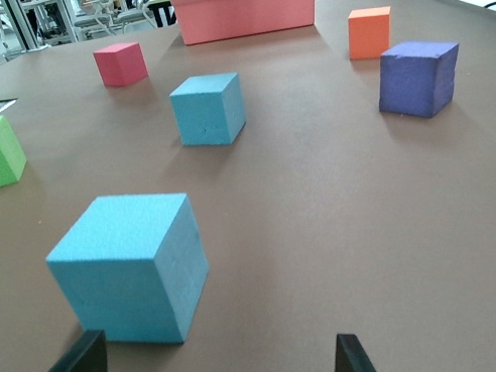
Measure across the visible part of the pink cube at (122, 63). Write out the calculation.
True span ≈ 8.0 cm
Endpoints: (100, 71), (142, 57)
Span in pixels = √((142 - 100)² + (71 - 57)²) = 44 px
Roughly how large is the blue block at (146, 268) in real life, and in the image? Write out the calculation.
True span ≈ 9.3 cm
Endpoints: (52, 272), (208, 267)
Span in pixels = √((208 - 52)² + (272 - 267)²) = 156 px
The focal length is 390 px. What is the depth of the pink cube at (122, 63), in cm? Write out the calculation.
Depth = focal length · true span / span in pixels = 390 · 8.0 / 44 = 70.9 cm
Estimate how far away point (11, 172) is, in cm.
42.0
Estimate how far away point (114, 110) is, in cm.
58.9
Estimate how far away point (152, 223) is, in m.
0.208
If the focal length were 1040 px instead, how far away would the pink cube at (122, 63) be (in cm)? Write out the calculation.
Depth = focal length · true span / span in pixels = 1040 · 8.0 / 44 = 189.1 cm
